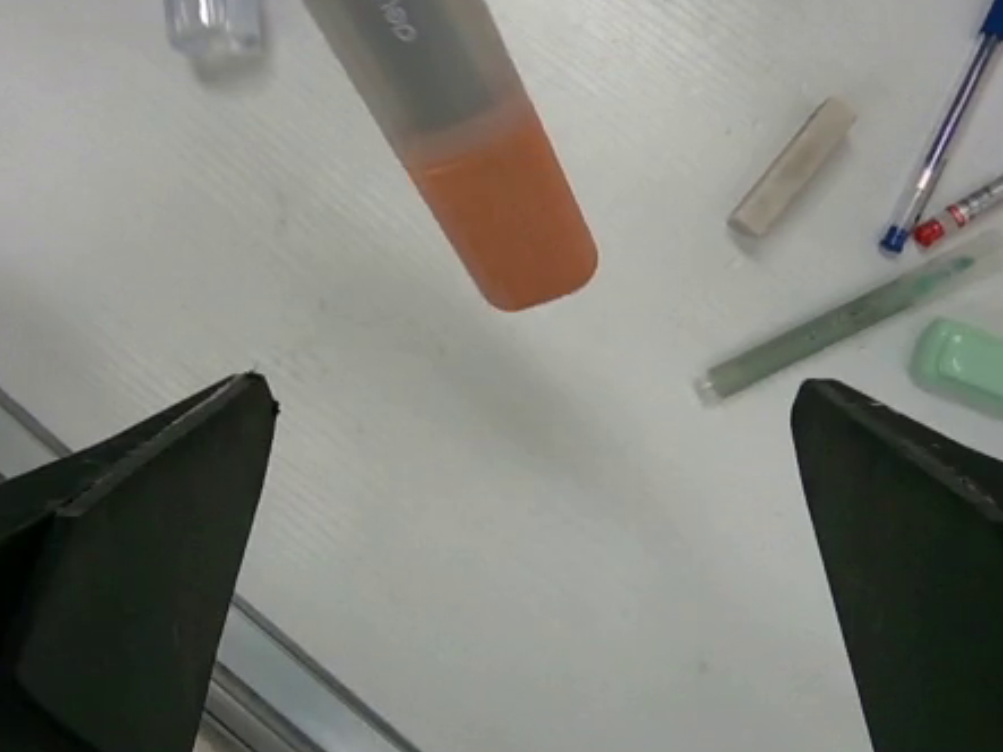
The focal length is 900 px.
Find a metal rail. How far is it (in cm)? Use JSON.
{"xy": [331, 730], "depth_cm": 33.4}
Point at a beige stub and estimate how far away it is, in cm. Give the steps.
Pixel: (791, 168)
Endpoints: (742, 235), (846, 106)
Size in pixels = sqrt((846 - 742)^2 + (235 - 106)^2) = 166 px
True size: about 5.6 cm
Distance from the camera = focal length * true size / size in pixels = 900 * 5.6 / 166 = 30.4 cm
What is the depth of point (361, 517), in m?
0.333
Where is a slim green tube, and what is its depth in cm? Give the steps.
Pixel: (854, 318)
Endpoints: (696, 393), (987, 252)
Size in pixels = sqrt((987 - 696)^2 + (393 - 252)^2) = 323 px
True size: about 11.6 cm
Distance from the camera = focal length * true size / size in pixels = 900 * 11.6 / 323 = 32.3 cm
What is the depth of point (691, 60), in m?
0.326
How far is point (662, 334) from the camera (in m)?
0.326
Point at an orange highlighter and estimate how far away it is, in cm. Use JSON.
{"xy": [410, 28], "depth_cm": 11.9}
